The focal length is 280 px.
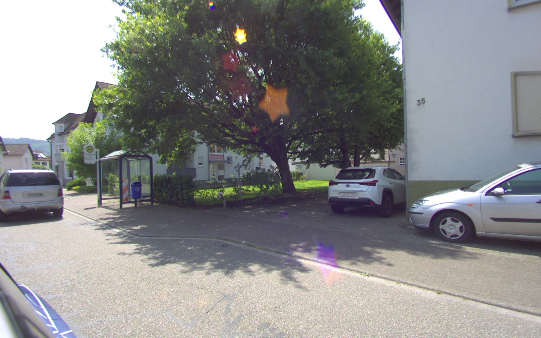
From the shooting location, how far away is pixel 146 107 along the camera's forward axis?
10.4 metres

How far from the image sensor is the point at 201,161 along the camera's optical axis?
96.2 ft

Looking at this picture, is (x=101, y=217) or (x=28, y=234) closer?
(x=28, y=234)

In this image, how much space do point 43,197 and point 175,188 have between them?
4.58 m

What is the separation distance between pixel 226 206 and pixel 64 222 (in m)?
5.55

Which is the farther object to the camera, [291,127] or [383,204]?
[291,127]

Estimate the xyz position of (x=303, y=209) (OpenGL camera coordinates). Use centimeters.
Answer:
(141, -152, -1067)

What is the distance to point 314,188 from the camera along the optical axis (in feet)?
80.1

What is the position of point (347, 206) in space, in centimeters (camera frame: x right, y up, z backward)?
(247, -115, -860)

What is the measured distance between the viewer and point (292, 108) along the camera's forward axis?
38.3ft

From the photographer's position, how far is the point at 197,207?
447 inches

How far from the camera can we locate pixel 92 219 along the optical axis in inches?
395

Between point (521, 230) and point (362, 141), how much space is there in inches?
559

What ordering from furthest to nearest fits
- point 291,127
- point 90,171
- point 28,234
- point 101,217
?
point 90,171 → point 291,127 → point 101,217 → point 28,234

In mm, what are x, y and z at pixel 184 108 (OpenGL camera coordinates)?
(-3259, 2331, -11245)

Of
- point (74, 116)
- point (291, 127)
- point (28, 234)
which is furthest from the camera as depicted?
point (74, 116)

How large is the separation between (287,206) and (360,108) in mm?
6906

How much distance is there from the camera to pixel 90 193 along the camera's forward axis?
71.8ft

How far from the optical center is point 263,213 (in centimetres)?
958

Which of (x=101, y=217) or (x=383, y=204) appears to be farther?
(x=101, y=217)

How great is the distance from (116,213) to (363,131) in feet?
47.4

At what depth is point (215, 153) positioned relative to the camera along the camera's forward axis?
101 ft

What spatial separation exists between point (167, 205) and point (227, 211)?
4.08 meters
